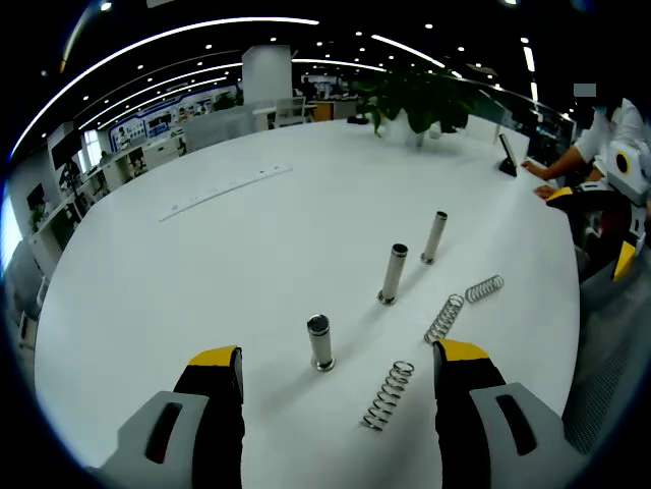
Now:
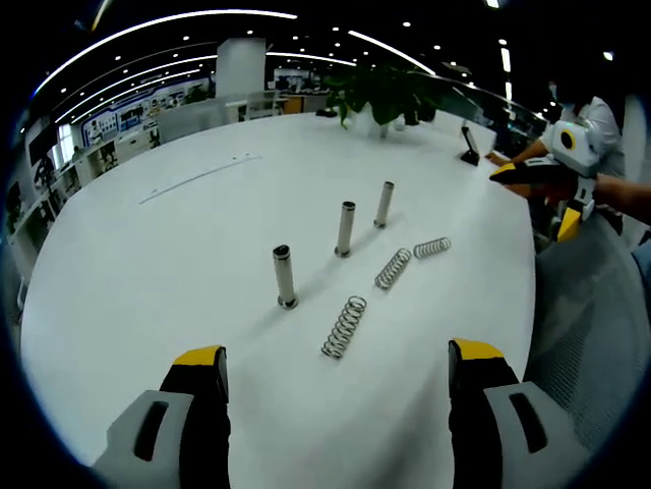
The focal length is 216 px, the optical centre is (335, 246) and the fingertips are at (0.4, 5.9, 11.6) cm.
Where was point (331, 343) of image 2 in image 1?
[372, 414]
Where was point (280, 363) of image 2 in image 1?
[313, 434]
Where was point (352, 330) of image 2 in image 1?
[396, 399]
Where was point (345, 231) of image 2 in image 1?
[393, 279]
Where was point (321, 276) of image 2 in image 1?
[362, 328]
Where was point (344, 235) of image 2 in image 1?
[391, 283]
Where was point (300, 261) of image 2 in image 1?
[337, 308]
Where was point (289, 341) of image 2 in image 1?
[324, 410]
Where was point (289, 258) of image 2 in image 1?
[327, 332]
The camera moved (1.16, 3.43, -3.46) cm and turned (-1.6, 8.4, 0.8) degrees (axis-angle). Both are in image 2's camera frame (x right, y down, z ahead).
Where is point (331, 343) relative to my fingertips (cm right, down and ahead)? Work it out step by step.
In image 1: (372, 414)
Lens distortion: too large to triangulate
Depth: about 15.2 cm
Right of the camera: about -0.3 cm
Down from the camera: about 7.3 cm
From the fingertips = (right, down, depth) - fingertips = (-0.3, 7.3, 15.2) - (0.4, 5.9, 11.6) = (-0.7, 1.4, 3.6) cm
Would the fingertips close on that exact spot? no
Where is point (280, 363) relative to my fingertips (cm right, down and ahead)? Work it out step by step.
In image 1: (313, 434)
Lens distortion: too large to triangulate
Depth: about 13.6 cm
Right of the camera: about -4.0 cm
Down from the camera: about 8.4 cm
From the fingertips = (right, down, depth) - fingertips = (-4.0, 8.4, 13.6) - (0.4, 5.9, 11.6) = (-4.4, 2.5, 2.0) cm
Would the fingertips close on that exact spot? no
